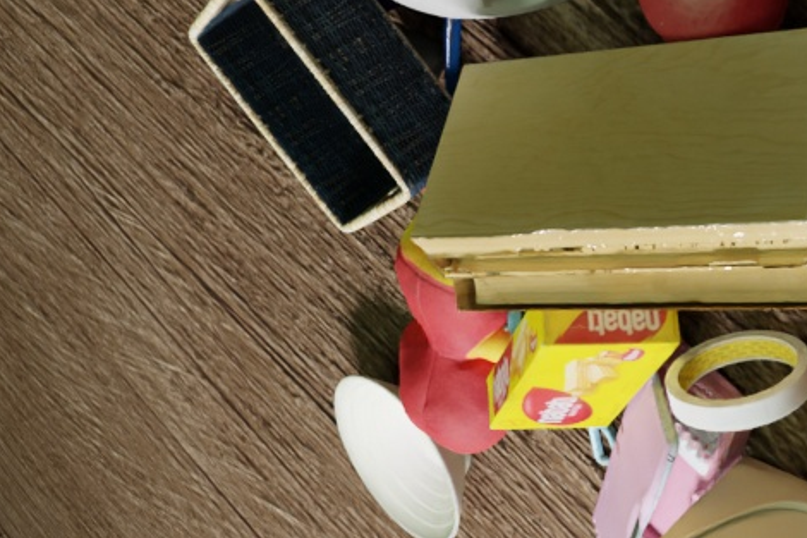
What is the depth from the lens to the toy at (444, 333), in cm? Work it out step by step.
Edge pixels: (405, 239), (482, 452)
True size across the line of sight ≈ 18.2 cm
Apparent size = √((482 - 405)² + (452 - 239)²) = 226 px
Focal length ≈ 1580 px
Distance = focal length × true size / apparent size = 1580 × 18.2 / 226 = 127.2 cm
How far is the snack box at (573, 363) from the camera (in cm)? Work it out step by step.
Edge pixels: (495, 363), (665, 363)
True size across the line of sight ≈ 11.8 cm
Apparent size = 665 - 495 = 170 px
Distance = focal length × true size / apparent size = 1580 × 11.8 / 170 = 109.7 cm
